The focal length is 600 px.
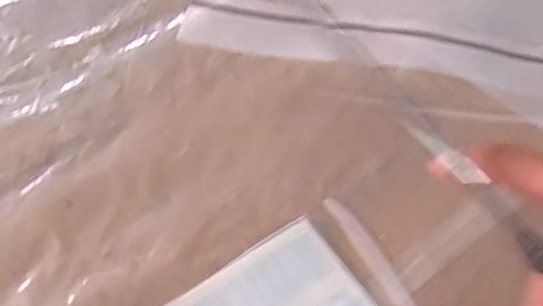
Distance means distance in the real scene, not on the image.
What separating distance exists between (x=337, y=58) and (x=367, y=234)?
111mm

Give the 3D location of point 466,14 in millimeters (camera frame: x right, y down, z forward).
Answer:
(117, -83, 351)

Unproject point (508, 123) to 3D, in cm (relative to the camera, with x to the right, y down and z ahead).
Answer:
(12.2, -1.5, 29.9)

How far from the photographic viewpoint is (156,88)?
332mm

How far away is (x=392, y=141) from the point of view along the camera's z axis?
0.300 m

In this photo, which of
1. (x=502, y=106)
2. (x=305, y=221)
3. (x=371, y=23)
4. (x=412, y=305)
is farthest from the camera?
(x=371, y=23)

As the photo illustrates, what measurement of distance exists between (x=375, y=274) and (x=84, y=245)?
0.135 metres

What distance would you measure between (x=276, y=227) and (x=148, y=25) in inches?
6.25

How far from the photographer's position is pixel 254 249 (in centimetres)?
27.0

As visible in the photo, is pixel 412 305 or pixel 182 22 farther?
pixel 182 22

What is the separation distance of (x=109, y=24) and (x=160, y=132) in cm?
9.3

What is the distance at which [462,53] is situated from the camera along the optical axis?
1.073 feet

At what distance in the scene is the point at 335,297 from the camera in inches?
9.97

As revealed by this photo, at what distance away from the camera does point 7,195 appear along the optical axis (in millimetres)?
301

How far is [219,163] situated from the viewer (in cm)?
30.1

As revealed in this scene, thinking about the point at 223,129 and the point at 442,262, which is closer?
the point at 442,262

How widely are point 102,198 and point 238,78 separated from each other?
9.7 centimetres

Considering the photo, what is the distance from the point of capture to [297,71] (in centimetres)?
33.4

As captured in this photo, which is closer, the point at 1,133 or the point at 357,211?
the point at 357,211

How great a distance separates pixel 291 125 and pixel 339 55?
0.054 metres

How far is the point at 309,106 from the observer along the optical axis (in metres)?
0.319

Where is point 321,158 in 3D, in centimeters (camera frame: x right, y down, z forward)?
(2.5, 0.3, 30.0)

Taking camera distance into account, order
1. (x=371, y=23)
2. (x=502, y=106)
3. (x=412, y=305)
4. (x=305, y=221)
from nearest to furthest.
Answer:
(x=412, y=305) < (x=305, y=221) < (x=502, y=106) < (x=371, y=23)
